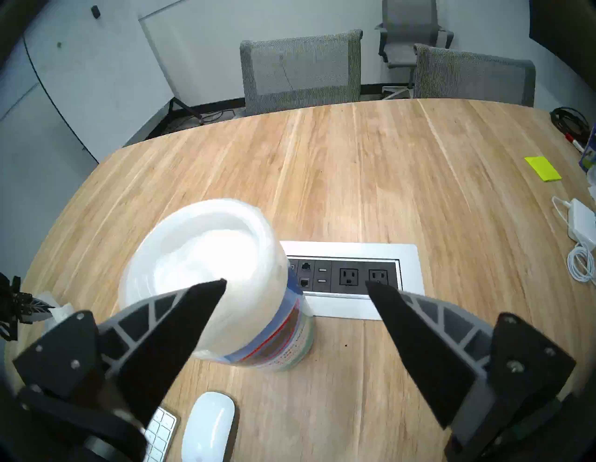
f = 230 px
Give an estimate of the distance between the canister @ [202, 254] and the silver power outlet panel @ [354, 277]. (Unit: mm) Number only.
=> 250
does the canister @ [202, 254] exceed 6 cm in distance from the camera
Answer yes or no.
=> Yes
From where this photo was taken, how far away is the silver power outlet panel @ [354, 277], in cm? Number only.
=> 33.1
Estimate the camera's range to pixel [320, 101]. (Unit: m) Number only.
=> 0.791
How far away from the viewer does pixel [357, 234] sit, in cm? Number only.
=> 37.7
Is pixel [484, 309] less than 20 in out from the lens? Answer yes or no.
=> Yes
